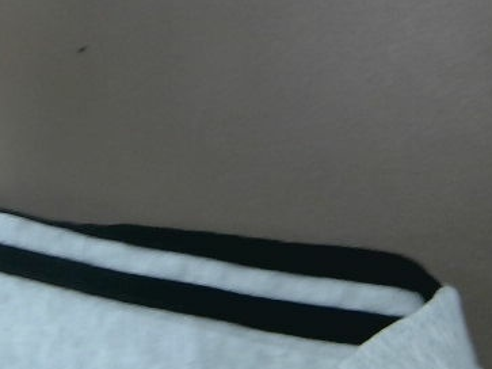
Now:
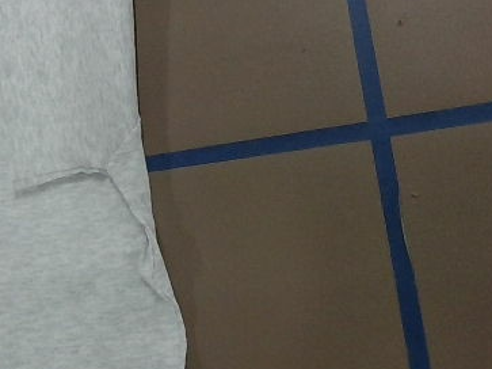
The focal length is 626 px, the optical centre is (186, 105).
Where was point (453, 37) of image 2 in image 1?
out of view
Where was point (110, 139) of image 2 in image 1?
out of view
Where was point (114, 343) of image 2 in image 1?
out of view
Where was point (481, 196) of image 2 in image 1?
out of view
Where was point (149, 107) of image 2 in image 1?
out of view
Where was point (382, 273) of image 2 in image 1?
out of view
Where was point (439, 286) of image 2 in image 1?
out of view
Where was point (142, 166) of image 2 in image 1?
out of view
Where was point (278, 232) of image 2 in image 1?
out of view
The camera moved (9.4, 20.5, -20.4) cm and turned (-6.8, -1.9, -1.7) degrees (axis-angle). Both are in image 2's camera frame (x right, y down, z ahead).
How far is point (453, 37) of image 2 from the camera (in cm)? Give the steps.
Match in image 1: out of view, so can't triangulate
Estimated depth ≈ 34.2 cm
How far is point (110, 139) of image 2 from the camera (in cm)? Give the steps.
Match in image 1: out of view, so can't triangulate
Estimated depth ≈ 38.3 cm
